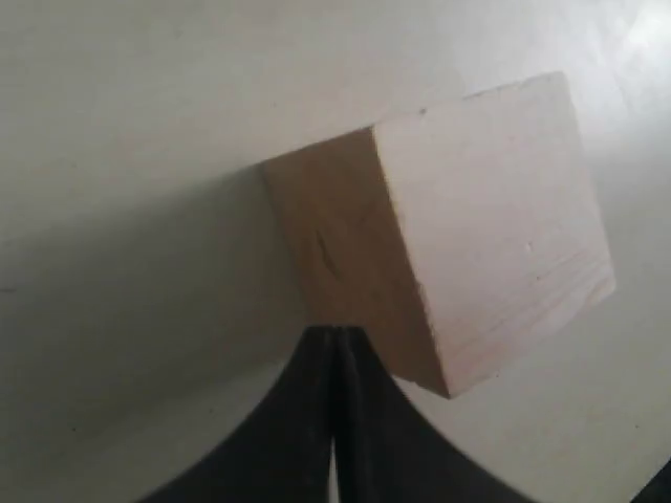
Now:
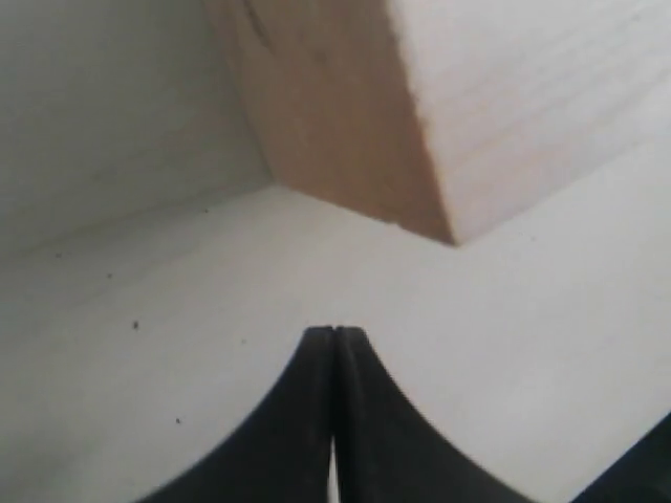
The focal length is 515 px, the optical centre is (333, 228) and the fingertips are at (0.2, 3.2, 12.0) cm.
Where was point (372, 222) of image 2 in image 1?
[401, 380]
